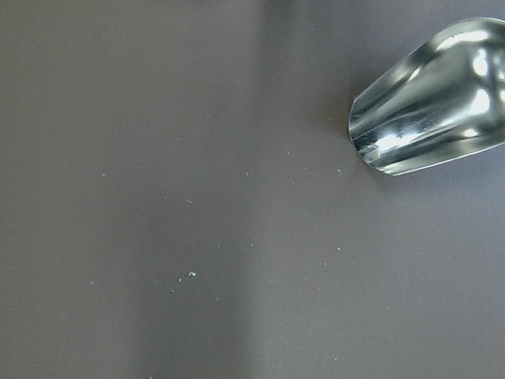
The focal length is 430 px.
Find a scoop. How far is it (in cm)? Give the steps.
Location: (459, 96)
Edges: (446, 28), (503, 141)
Apparent size = sqrt((503 - 446)^2 + (141 - 28)^2) = 127 px
Physical size ≈ 9.6 cm
Depth = focal length * physical size / apparent size = 430 * 9.6 / 127 = 32.5 cm
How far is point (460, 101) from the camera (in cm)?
33.0
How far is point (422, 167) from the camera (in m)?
0.335
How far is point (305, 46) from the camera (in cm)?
35.7
